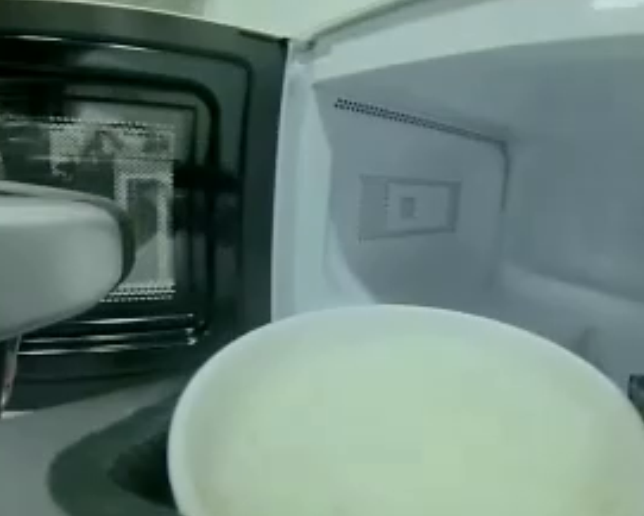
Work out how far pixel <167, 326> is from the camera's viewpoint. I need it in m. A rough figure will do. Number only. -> 0.24
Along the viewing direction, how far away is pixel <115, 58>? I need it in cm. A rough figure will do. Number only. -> 17
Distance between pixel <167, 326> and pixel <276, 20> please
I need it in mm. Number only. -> 1819
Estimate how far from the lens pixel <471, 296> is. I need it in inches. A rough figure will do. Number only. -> 15
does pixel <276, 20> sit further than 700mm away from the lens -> Yes.
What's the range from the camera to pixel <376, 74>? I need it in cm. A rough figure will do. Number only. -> 16
